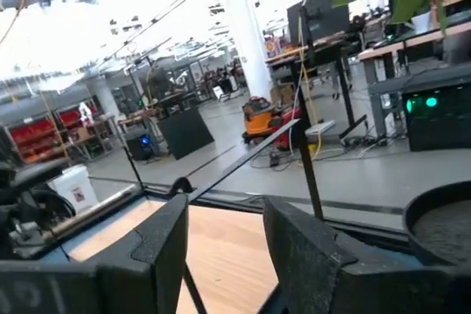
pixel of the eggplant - eggplant not visible
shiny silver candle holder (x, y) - not in frame
pixel of the board - (222, 240)
